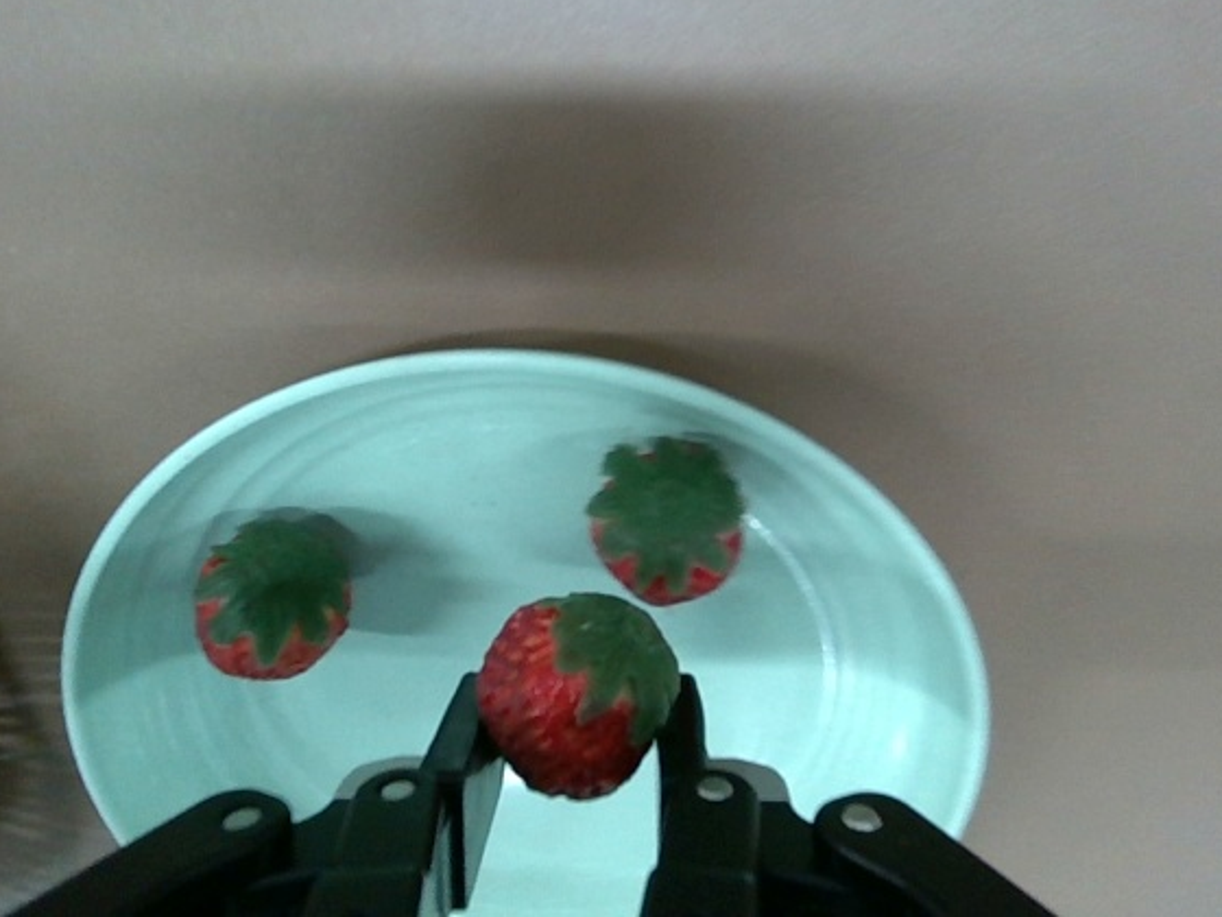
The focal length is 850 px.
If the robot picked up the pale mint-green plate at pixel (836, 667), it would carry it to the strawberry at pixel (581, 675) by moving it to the left in the frame.
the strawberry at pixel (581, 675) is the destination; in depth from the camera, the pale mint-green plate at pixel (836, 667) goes closer
